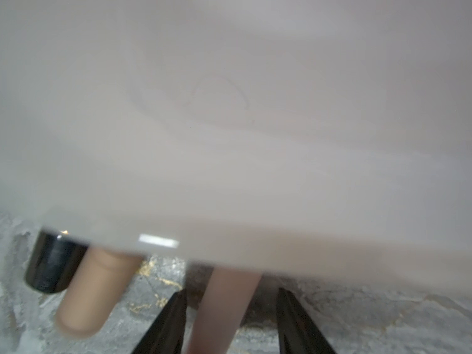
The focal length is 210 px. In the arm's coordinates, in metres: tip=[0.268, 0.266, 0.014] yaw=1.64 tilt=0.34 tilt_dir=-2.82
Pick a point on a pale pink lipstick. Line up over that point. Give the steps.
Pale pink lipstick: at (222, 321)
Spot straight below the gripper: (245, 305)
Offset right in the picture ≈ -0.009 m
Offset up in the picture ≈ 0.001 m
Picture right, in the arm's axes = (cos(yaw), sin(yaw)) = (cos(1.64), sin(1.64)) = (-0.069, 0.998)
Picture up, in the arm's axes = (-sin(yaw), cos(yaw)) = (-0.998, -0.069)
Move = offset right × picture right + offset up × picture up = -0.009 × (-0.069, 0.998) + 0.001 × (-0.998, -0.069) = (0.000, -0.009) m
New position = tip + move = (0.268, 0.266) + (0.000, -0.009) = (0.268, 0.257) m
Length of the move = √(0.000² + (-0.009)²) = 0.009 m
Lined up to begin with (within 0.02 m)? 0.009 < 0.02, so yes
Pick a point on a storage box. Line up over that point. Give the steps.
Storage box: at (238, 129)
Spot straight below the gripper: (245, 305)
Offset right in the picture ≈ -0.003 m
Offset up in the picture ≈ 0.072 m
Picture right, in the arm's axes = (cos(yaw), sin(yaw)) = (cos(1.64), sin(1.64)) = (-0.069, 0.998)
Picture up, in the arm's axes = (-sin(yaw), cos(yaw)) = (-0.998, -0.069)
Move = offset right × picture right + offset up × picture up = -0.003 × (-0.069, 0.998) + 0.072 × (-0.998, -0.069) = (-0.072, -0.008) m
New position = tip + move = (0.268, 0.266) + (-0.072, -0.008) = (0.196, 0.258) m
Length of the move = √((-0.072)² + (-0.008)²) = 0.072 m
Lined up to begin with (within 0.02 m)? 0.072 ≥ 0.02, so no
